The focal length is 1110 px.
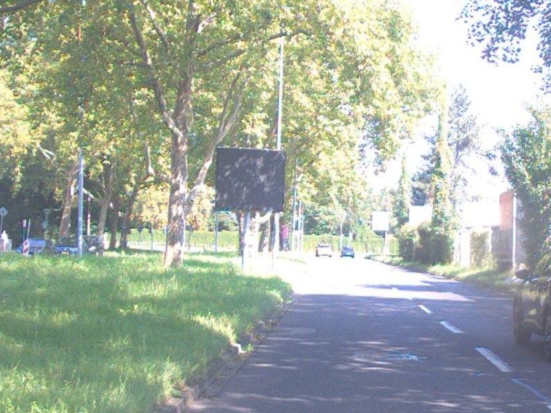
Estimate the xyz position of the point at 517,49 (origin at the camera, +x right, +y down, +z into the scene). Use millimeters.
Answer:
(5253, -3263, 23876)

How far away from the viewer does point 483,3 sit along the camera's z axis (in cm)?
2245

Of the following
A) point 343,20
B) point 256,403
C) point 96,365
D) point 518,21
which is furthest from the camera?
point 343,20

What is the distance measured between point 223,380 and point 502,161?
86.9ft

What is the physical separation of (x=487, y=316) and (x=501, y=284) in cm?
1529

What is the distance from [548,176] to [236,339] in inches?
844

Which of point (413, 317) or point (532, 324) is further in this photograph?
point (413, 317)

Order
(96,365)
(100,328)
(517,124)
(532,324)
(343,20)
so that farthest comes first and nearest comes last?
(517,124) → (343,20) → (532,324) → (100,328) → (96,365)

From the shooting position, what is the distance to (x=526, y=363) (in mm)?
13844

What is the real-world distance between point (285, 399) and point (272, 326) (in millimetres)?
9341

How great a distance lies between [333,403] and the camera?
10.5 metres

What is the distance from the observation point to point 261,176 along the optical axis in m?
40.1

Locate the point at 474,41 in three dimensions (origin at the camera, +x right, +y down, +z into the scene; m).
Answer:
(4.23, -3.35, 23.40)

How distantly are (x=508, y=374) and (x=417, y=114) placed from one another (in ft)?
165

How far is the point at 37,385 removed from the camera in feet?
27.1

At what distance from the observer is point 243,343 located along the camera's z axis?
1590 cm

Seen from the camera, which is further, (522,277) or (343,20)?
(522,277)

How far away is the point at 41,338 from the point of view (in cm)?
1183

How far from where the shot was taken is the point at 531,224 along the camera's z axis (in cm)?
3589

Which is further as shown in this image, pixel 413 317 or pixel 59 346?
pixel 413 317

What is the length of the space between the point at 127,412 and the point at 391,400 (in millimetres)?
3531

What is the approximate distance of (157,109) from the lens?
38.9 metres

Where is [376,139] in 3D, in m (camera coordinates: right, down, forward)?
(5.94, -3.79, 65.04)
